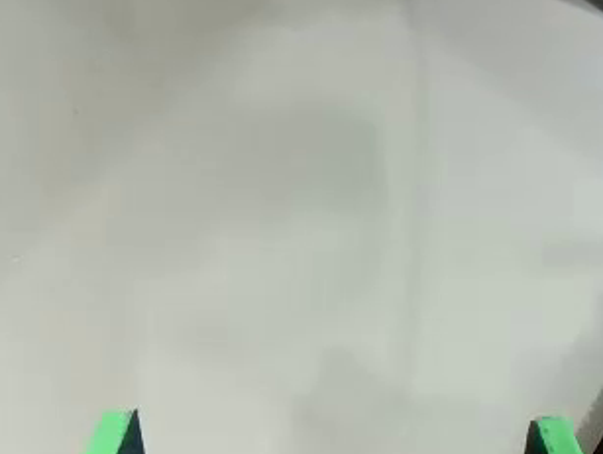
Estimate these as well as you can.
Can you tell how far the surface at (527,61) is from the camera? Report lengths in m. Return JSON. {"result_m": 0.295}
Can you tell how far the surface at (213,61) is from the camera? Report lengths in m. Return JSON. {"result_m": 0.276}
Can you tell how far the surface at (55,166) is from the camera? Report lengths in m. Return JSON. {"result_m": 0.261}
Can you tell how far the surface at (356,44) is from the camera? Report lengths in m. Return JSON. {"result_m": 0.285}
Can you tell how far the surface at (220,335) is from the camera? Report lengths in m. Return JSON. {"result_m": 0.260}
